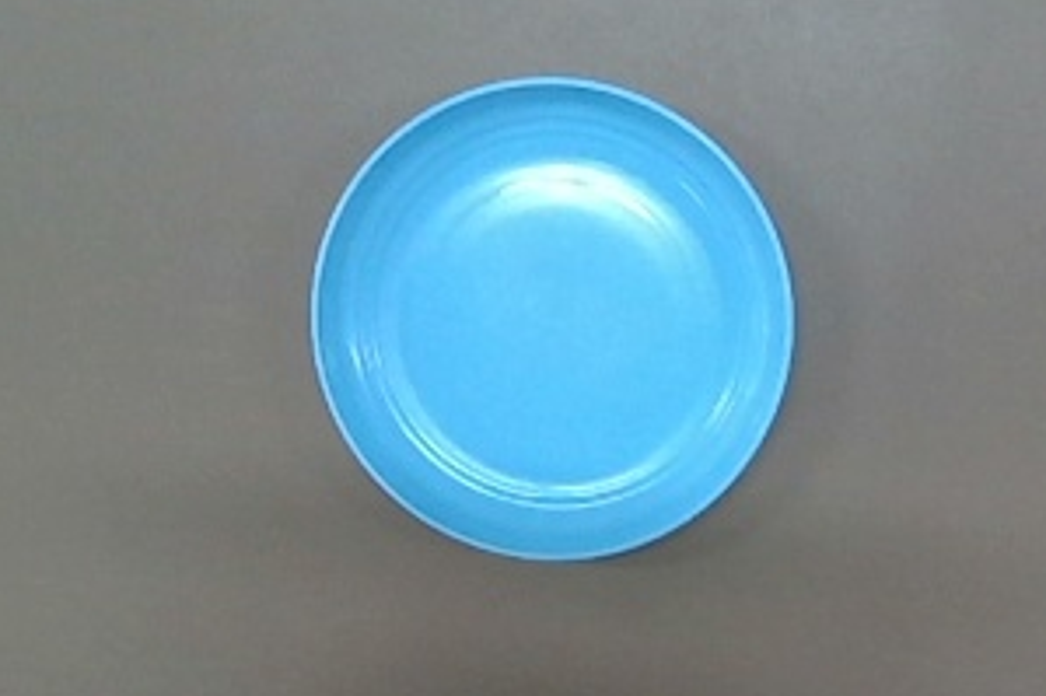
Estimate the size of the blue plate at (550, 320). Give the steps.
Real size ~ 20.0 cm
Opposite edges: (309, 320), (795, 320)
Apparent size = 795 - 309 = 486 px
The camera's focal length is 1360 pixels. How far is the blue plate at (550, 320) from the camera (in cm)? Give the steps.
Depth = focal length * real size / apparent size = 1360 * 20.0 / 486 = 56.0 cm
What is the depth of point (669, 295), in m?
0.572
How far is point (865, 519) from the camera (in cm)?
59.4
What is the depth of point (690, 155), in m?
0.551
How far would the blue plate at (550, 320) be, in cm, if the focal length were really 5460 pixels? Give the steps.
Depth = focal length * real size / apparent size = 5460 * 20.0 / 486 = 224.7 cm
